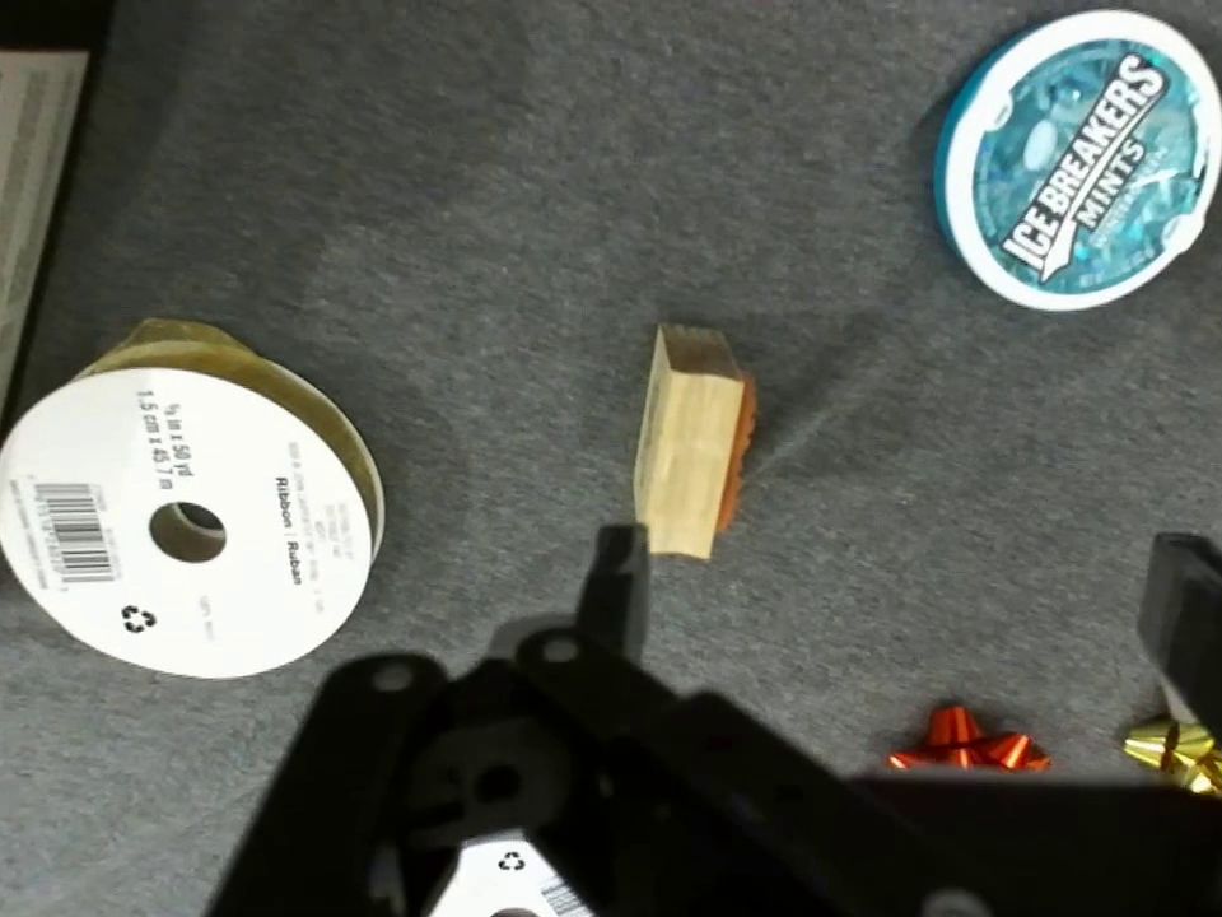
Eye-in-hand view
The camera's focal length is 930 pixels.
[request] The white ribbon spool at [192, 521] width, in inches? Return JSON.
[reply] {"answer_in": 4.0}
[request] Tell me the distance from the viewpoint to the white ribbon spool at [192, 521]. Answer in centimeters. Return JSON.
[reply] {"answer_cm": 27.2}
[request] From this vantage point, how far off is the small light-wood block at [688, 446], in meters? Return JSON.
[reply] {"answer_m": 0.238}
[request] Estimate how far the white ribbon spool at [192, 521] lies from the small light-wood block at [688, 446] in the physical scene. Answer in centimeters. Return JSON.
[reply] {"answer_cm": 15.1}
